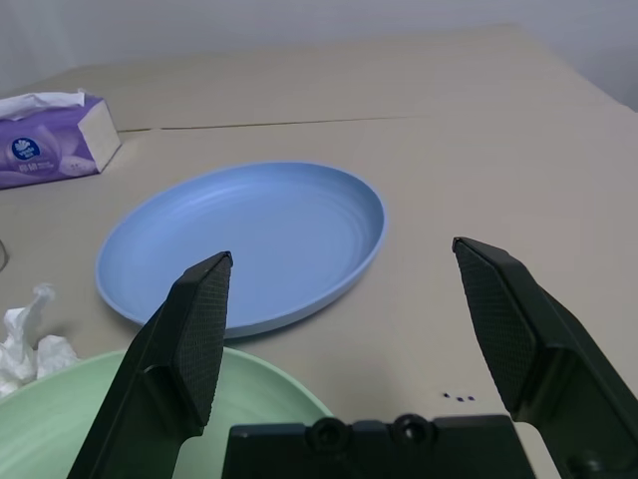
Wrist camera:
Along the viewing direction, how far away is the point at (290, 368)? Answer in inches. Close to 7.9 in.
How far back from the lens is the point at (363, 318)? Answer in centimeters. 22.3 cm.
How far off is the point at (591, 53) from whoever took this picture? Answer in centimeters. 80.9 cm from the camera.
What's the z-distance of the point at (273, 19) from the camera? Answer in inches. Roughly 34.5 in.
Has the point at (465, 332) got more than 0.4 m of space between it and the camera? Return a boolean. false
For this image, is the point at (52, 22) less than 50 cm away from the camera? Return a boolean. false
